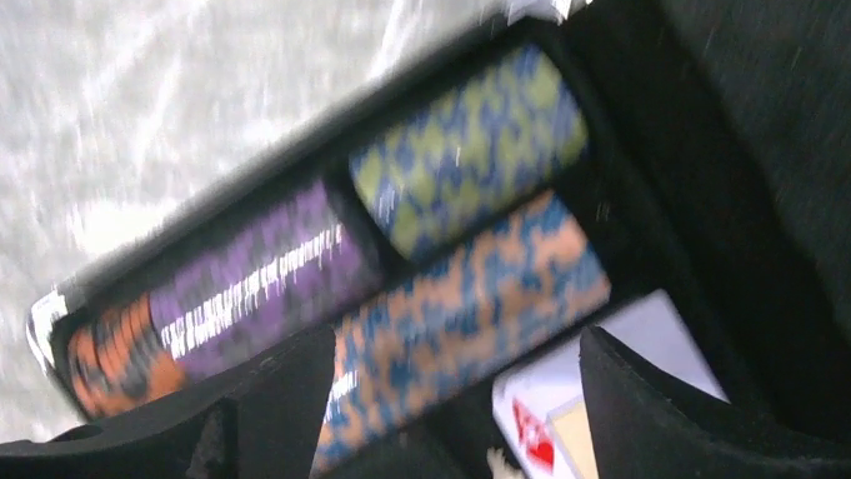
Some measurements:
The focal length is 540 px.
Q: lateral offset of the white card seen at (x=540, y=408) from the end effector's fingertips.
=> Close to 2.8 cm to the right.
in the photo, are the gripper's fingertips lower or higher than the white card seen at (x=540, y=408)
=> In the photo, the gripper's fingertips appear higher than the white card seen at (x=540, y=408).
